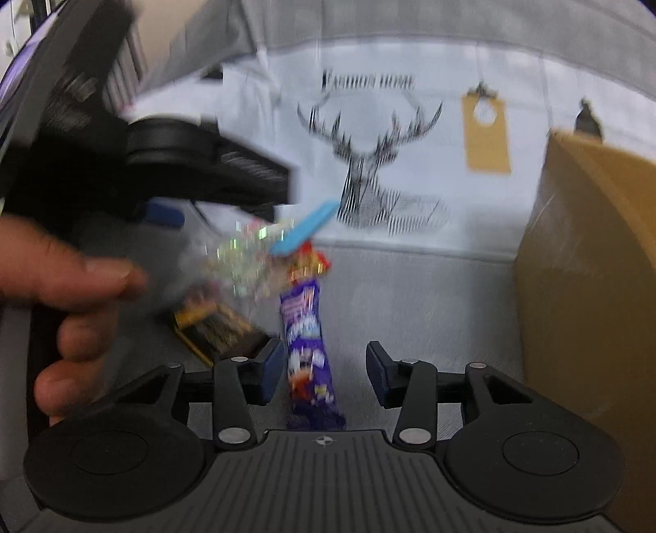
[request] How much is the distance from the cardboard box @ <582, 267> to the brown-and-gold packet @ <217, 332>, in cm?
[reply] Around 23.5 cm
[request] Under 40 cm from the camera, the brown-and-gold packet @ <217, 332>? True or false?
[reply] True
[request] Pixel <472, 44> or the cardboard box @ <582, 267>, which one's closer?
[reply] The cardboard box @ <582, 267>
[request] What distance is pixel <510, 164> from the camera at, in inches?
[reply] Around 12.0 in
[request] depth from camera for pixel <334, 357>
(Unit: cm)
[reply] Around 20.4 cm
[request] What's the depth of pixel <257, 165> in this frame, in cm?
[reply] Around 13.9 cm
